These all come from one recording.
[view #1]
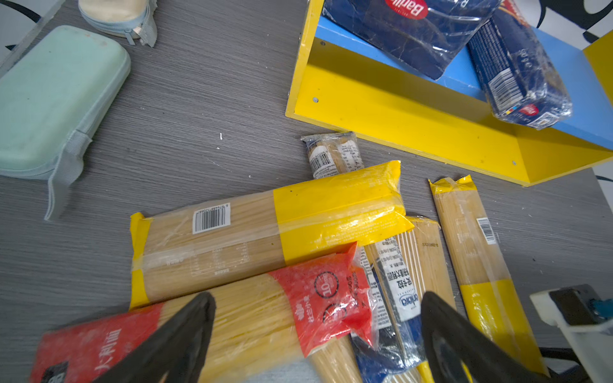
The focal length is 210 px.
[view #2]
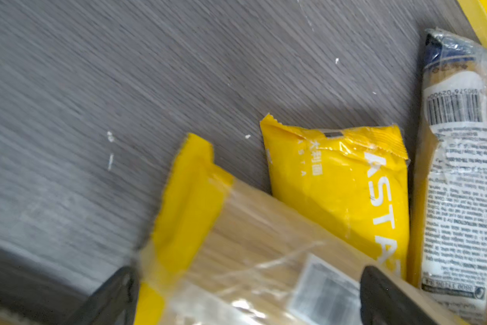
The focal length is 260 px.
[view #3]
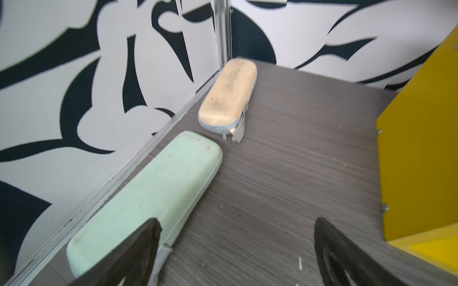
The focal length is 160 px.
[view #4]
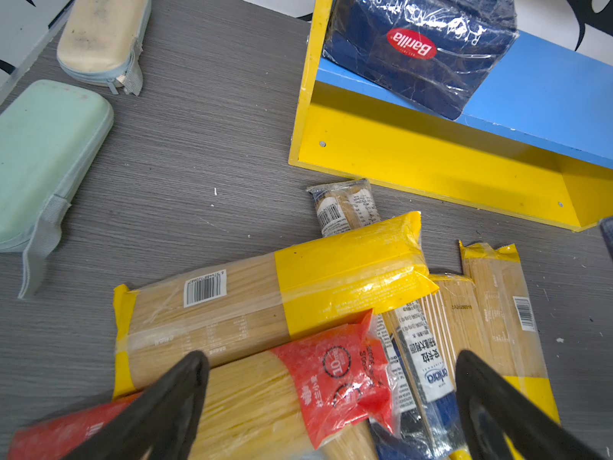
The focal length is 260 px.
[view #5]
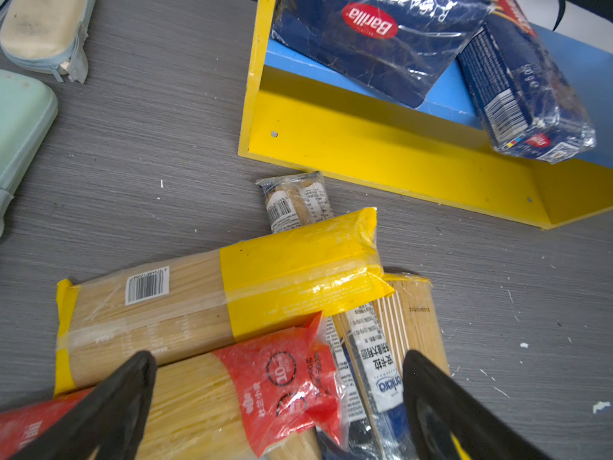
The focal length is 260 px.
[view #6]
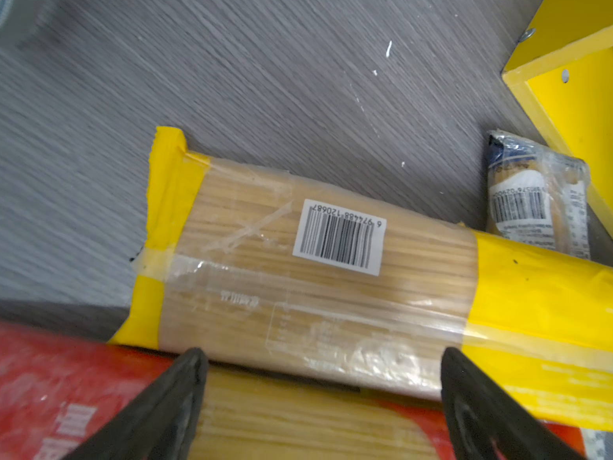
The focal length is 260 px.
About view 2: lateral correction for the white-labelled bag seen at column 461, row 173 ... 129 millimetres to the right
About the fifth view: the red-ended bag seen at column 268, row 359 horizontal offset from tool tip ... 3 millimetres to the left
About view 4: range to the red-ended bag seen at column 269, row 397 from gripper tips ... 123 millimetres
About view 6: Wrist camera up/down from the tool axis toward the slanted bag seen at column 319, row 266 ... Up
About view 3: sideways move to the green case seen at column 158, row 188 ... 82 millimetres to the left
